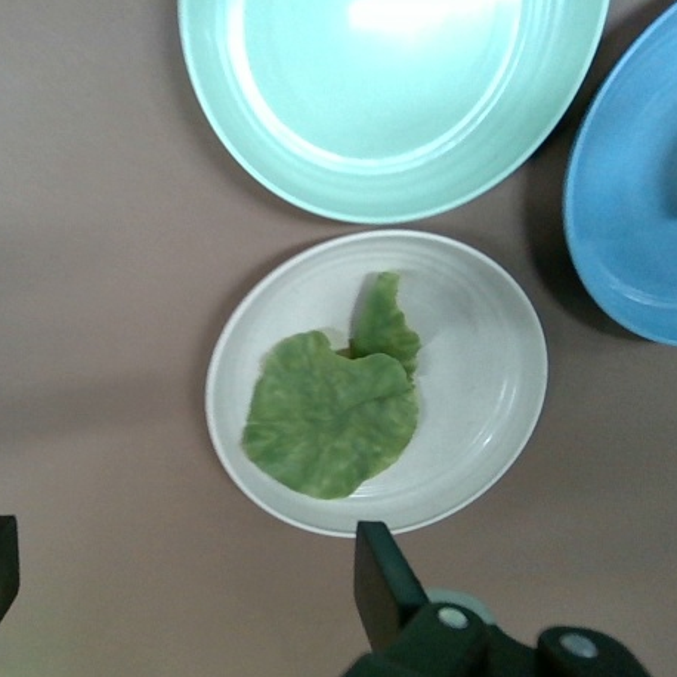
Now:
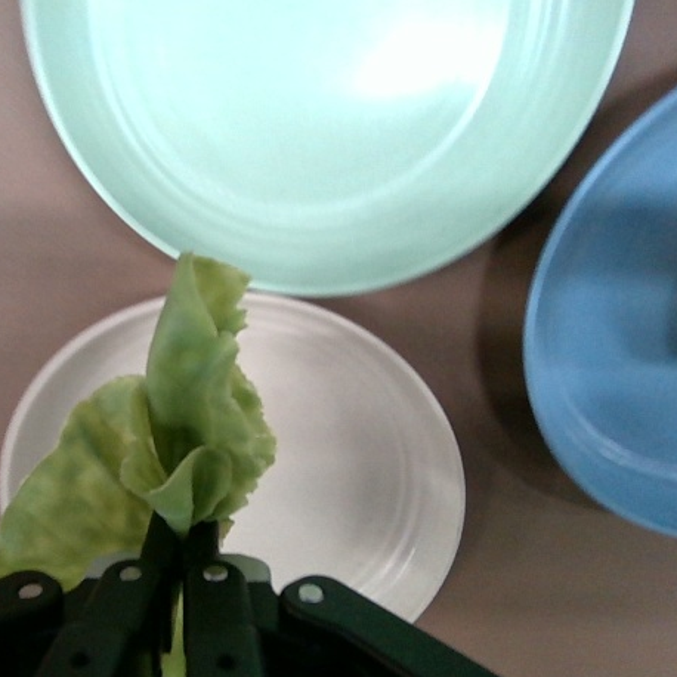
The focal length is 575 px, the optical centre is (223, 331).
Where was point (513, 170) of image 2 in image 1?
[542, 102]
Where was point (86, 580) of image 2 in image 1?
on the gripper
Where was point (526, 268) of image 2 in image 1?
[556, 172]
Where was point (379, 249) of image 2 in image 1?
[451, 177]
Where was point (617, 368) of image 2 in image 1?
[633, 234]
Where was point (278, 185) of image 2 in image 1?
[369, 144]
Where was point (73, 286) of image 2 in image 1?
[219, 249]
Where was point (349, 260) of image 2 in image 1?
[430, 190]
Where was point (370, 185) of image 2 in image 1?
[436, 132]
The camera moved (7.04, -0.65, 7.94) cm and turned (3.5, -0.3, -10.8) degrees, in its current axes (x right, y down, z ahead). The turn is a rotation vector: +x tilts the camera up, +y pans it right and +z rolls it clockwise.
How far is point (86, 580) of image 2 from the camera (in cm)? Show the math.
Match in image 1: it moves with the camera, so can't triangulate
Depth by eye ≈ 12.2 cm
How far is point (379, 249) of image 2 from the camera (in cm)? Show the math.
Match in image 1: (451, 177)
Lens distortion: small
Corrected for the turn = (451, 177) rotated by (-3.5, 0.3, 10.8) degrees = (473, 259)
Disparity in x = 473 - 379 = 94 px
Pixels from centre = 473 - 223 = 250 px
Depth = (focal length × move right - pixels from centre × move ahead) / disparity = (575 × 7.04 - 250 × 7.94) / 94 = (4048 - 1985) / 94 = 2063 / 94 = 21.9 cm
